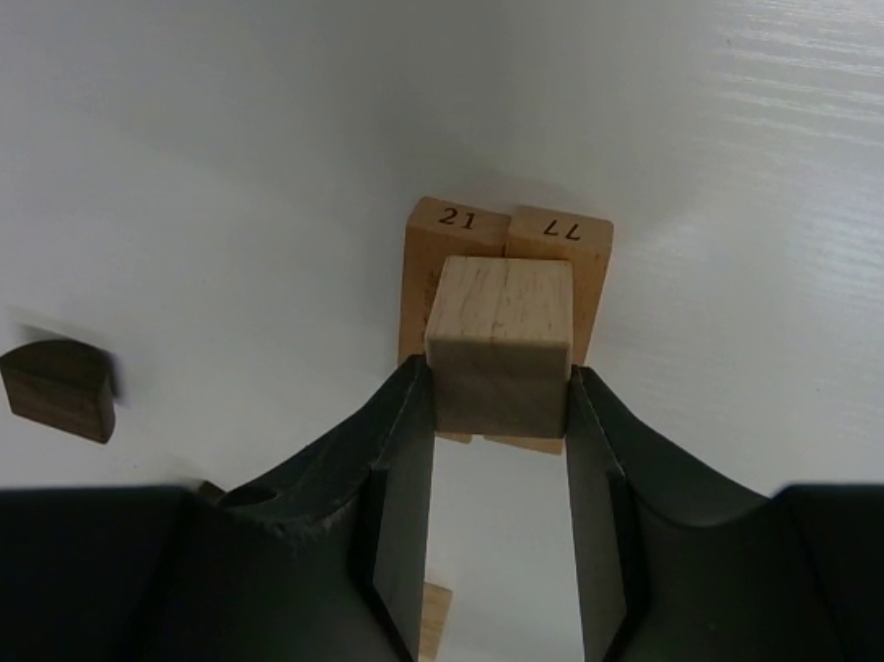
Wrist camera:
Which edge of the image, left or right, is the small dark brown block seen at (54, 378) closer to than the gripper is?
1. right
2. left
2.
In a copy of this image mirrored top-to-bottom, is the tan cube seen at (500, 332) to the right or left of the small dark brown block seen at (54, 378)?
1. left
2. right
2.
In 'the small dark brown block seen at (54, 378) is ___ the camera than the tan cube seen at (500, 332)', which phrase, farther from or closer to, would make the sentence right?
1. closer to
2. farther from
2.
